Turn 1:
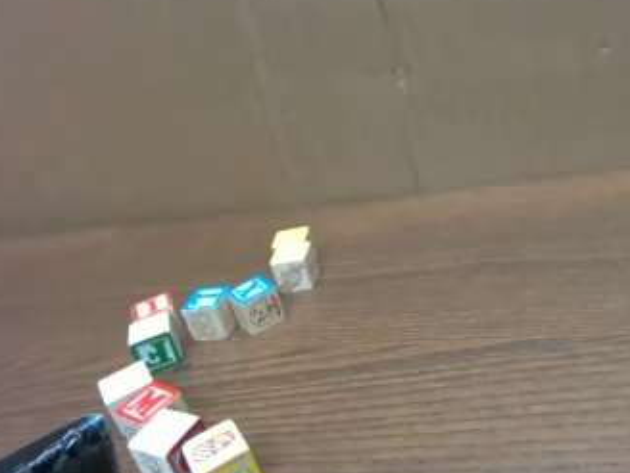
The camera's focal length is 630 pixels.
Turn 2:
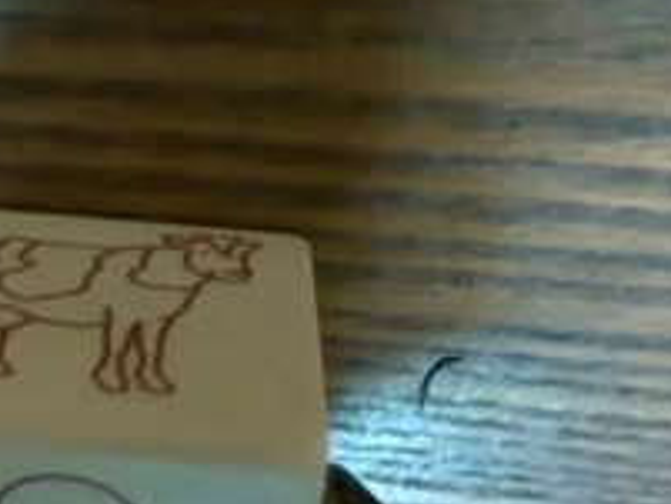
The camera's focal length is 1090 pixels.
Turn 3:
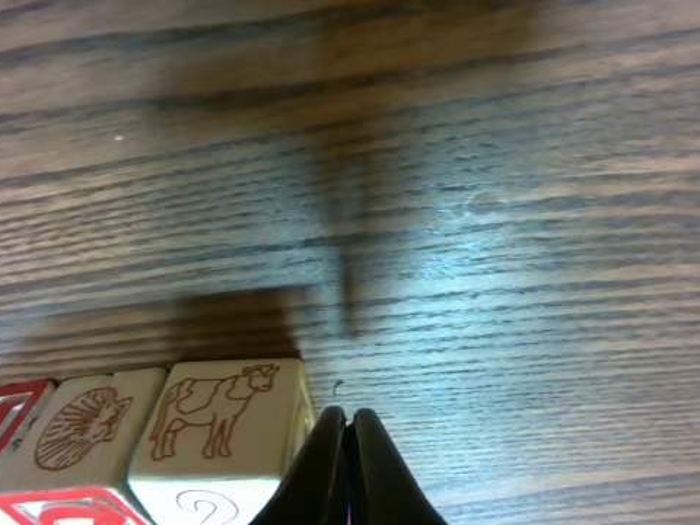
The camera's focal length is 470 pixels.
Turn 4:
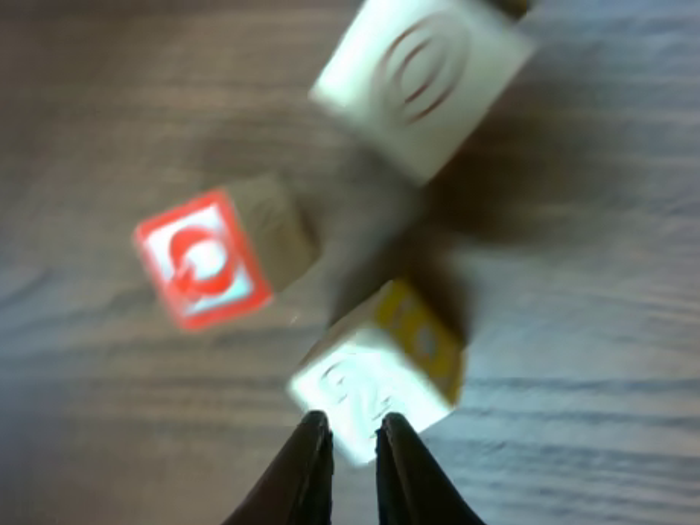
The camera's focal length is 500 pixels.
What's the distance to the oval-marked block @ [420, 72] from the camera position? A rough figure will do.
91 millimeters
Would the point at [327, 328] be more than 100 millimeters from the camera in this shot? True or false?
true
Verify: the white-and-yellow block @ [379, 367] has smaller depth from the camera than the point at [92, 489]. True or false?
true
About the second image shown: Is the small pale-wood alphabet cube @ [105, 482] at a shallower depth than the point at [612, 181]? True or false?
true
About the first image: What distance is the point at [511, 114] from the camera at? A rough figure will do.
572 millimeters
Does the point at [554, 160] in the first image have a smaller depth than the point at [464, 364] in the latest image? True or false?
false
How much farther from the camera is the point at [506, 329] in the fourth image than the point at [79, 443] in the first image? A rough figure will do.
41 millimeters
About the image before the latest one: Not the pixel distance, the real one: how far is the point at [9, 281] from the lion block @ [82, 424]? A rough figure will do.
35 millimeters
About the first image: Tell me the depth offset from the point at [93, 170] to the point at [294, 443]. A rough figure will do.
-419 millimeters
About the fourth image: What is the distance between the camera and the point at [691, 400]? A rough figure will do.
123 millimeters
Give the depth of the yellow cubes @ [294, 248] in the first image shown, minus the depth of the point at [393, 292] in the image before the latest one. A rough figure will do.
439 millimeters
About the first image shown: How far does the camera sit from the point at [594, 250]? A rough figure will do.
455 millimeters
